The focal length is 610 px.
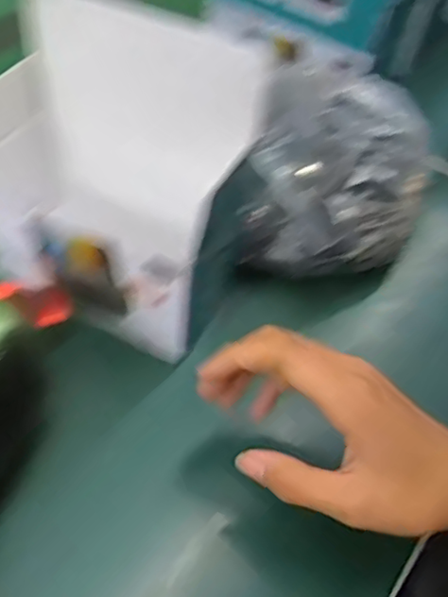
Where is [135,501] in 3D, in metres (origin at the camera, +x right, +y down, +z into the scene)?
(-0.066, 0.148, 0.452)

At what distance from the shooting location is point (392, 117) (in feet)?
1.525

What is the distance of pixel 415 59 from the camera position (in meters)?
0.788

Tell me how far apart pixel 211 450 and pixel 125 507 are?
7.6 cm

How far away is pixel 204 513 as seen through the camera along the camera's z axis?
453 millimetres

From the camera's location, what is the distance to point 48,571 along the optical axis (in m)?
0.436

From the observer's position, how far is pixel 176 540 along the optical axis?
45.3cm

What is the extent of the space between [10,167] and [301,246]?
0.766 feet

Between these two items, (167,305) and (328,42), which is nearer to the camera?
(167,305)

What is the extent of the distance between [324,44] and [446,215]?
0.219 m

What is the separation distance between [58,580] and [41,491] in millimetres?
62

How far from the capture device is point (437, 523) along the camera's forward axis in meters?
0.315

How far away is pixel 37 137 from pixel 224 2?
244 millimetres

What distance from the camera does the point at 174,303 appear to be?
0.383m

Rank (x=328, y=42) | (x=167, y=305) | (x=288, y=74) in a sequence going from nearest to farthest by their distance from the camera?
(x=167, y=305) → (x=288, y=74) → (x=328, y=42)

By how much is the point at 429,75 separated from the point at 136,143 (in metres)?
0.536

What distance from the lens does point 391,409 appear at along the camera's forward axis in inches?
12.24

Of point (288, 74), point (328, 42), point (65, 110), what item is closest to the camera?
point (65, 110)

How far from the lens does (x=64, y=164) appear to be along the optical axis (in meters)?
0.458

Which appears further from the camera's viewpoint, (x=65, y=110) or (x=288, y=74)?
(x=288, y=74)

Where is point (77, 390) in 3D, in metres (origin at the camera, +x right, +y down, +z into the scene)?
(-0.108, 0.067, 0.444)

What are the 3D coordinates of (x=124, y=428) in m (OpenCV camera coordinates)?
(-0.074, 0.095, 0.450)

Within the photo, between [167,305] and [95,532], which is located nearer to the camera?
[167,305]
